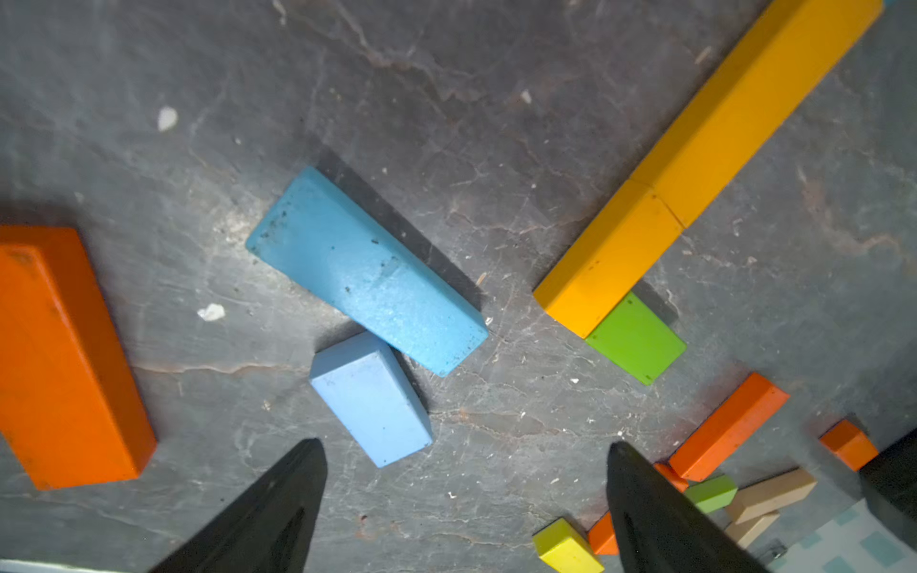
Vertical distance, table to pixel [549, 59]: 0 mm.
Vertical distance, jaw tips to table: 56 mm.
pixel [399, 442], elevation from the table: 15 mm.
